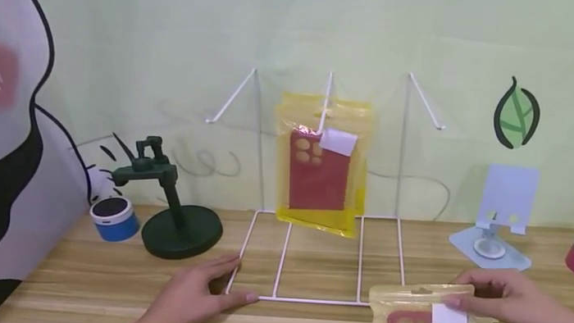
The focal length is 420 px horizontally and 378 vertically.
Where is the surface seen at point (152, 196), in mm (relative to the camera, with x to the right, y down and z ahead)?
(-245, 74, 806)

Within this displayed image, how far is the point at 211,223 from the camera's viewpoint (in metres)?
0.713

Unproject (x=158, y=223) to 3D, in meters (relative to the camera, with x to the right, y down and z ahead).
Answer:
(-0.207, 0.114, 0.712)

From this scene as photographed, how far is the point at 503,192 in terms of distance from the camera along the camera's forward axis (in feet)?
1.936

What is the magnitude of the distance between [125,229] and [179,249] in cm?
10.5

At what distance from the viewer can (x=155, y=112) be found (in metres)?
0.690

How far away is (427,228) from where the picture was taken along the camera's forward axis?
2.335ft

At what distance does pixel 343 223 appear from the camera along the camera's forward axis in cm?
56.7

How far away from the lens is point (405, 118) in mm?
640

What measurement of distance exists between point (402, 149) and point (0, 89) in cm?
54.6

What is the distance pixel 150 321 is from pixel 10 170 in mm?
298

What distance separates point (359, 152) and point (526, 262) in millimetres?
361

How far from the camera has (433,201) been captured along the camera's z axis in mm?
706

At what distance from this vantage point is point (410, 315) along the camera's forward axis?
451mm

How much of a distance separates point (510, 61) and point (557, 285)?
14.33 inches

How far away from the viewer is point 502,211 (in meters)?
0.603

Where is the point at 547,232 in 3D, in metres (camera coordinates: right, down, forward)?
(0.451, 0.135, 0.684)
